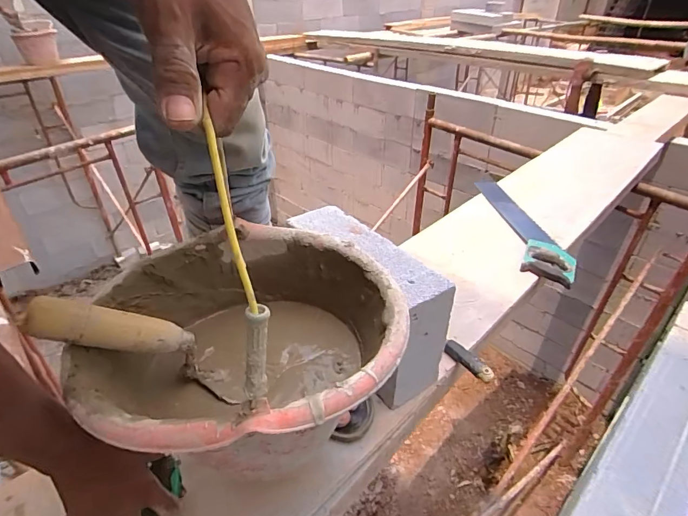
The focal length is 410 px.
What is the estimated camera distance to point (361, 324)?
487 millimetres

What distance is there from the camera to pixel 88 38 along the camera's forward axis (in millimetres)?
375

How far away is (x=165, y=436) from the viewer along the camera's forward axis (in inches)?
12.32

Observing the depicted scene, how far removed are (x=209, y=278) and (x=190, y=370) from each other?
106 millimetres

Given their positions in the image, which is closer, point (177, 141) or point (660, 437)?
point (177, 141)

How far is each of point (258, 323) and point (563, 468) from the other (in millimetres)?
2541

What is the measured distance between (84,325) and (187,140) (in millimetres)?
197

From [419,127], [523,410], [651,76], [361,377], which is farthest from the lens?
[419,127]

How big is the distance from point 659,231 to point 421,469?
1633 millimetres

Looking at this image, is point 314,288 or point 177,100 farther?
point 314,288

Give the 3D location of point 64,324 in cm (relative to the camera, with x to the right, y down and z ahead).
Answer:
(-23.6, 5.7, 35.7)

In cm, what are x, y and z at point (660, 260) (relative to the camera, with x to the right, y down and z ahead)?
(130.5, 1.3, 167.5)

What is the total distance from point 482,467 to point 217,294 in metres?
2.064

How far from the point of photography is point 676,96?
1.854 metres

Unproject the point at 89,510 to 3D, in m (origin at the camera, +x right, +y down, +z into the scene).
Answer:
(-0.251, 0.249, 0.416)

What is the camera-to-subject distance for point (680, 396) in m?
0.610

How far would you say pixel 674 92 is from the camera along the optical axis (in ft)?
6.139

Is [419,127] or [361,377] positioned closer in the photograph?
[361,377]

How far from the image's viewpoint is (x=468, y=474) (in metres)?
2.098

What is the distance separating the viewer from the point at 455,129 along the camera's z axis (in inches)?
76.95

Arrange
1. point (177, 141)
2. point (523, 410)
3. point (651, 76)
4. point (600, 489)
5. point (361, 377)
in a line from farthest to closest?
point (523, 410) > point (651, 76) > point (600, 489) > point (177, 141) > point (361, 377)

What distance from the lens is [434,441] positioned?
2.190 metres

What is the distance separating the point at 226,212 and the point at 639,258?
2140mm
